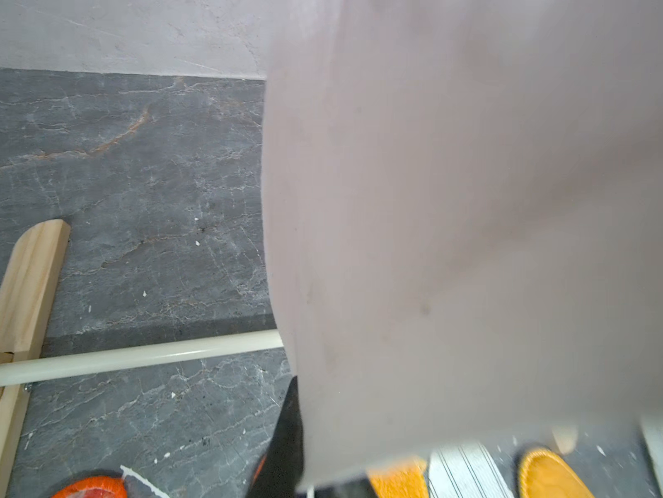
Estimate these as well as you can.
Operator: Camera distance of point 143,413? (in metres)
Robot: Approximately 0.197 metres.
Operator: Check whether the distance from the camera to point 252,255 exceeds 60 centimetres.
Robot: No
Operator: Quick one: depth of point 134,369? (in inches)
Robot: I'd estimate 8.1 inches.
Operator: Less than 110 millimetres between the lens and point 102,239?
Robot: No
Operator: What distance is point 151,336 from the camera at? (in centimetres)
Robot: About 21.6 centimetres.
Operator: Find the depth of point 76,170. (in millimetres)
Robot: Point 76,170 sits about 252 millimetres away.
